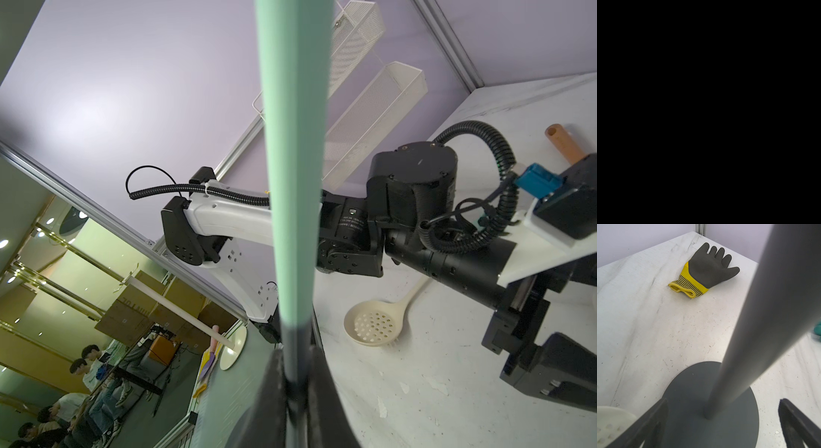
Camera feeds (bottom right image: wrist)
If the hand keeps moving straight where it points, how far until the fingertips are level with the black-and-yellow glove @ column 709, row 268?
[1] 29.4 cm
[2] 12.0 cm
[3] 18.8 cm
1
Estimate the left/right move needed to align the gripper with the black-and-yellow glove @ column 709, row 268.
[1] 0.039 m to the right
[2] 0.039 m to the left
2
